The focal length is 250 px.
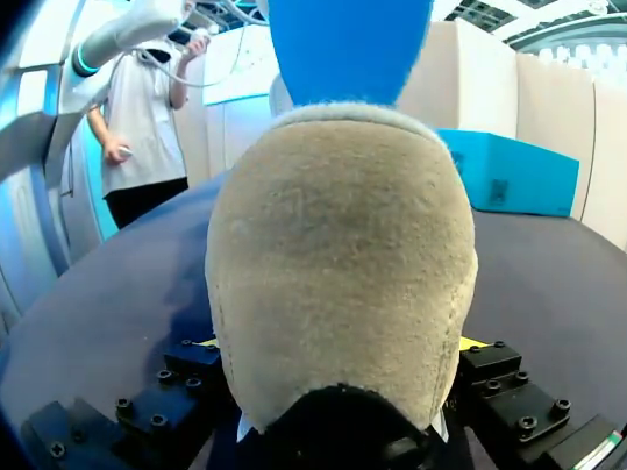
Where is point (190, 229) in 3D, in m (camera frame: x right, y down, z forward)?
(-0.179, -0.008, 0.324)

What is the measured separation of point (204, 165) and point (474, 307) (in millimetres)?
2219

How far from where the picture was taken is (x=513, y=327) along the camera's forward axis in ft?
0.407

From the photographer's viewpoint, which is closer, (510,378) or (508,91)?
(510,378)

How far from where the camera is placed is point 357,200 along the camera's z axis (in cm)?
5.2

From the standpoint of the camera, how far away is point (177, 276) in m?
0.215

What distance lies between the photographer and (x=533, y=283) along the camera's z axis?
0.163 metres

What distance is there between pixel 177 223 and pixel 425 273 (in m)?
0.387

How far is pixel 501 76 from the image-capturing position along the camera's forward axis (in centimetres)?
122.5

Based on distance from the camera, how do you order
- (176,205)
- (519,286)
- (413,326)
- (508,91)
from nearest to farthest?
1. (413,326)
2. (519,286)
3. (176,205)
4. (508,91)

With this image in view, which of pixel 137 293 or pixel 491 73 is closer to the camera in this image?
pixel 137 293

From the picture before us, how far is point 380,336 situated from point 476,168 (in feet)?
1.418

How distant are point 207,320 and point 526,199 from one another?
0.525 m

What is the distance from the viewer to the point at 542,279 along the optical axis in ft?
0.539

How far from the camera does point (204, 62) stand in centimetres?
151.6

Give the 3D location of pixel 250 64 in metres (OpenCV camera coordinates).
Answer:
(-0.526, -1.304, 1.517)

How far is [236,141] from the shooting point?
183.4 centimetres

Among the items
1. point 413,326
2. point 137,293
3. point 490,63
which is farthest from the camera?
point 490,63

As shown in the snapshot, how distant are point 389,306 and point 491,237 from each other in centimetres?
29.9

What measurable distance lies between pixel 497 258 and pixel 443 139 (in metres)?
0.379

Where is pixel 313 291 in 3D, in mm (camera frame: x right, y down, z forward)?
(0, 12, 53)

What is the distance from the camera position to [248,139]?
5.936 feet
